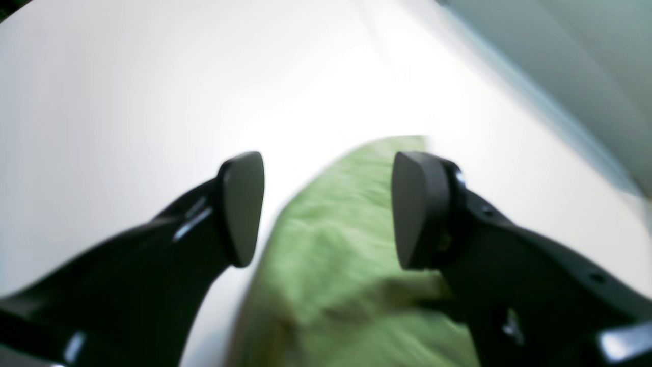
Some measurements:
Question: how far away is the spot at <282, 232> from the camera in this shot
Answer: 21.8 cm.

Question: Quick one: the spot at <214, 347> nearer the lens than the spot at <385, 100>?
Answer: Yep.

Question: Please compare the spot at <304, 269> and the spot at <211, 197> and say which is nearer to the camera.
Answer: The spot at <211, 197>.

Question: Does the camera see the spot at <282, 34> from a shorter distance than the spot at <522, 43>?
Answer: Yep.

